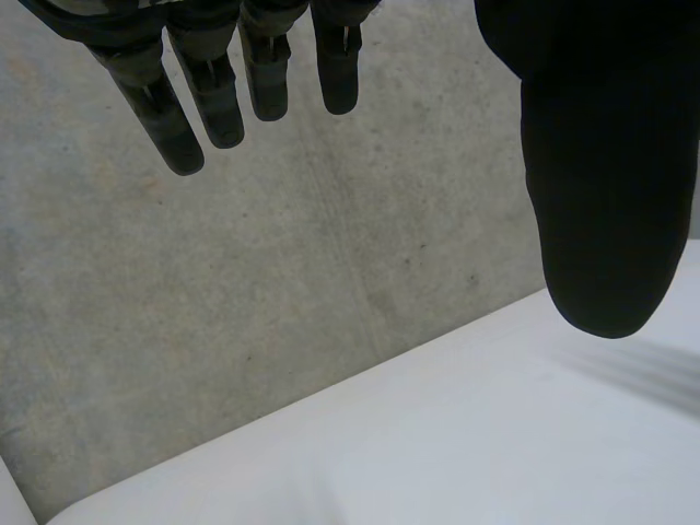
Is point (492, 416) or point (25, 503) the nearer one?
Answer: Point (492, 416) is nearer the lens.
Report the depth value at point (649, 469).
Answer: It's about 374 millimetres away.
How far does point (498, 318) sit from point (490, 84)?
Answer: roughly 427 millimetres
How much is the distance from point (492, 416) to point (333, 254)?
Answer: It comes to 349 millimetres.
